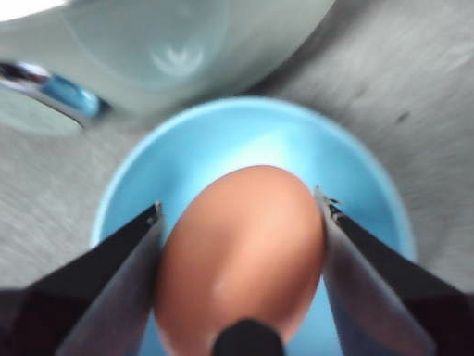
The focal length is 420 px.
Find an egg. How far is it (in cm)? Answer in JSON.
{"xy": [243, 253], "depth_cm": 9.8}
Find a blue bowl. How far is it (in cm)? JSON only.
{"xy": [218, 137], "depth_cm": 19.1}
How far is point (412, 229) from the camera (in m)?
0.20
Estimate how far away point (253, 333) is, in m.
0.06
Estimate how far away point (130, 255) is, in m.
0.10
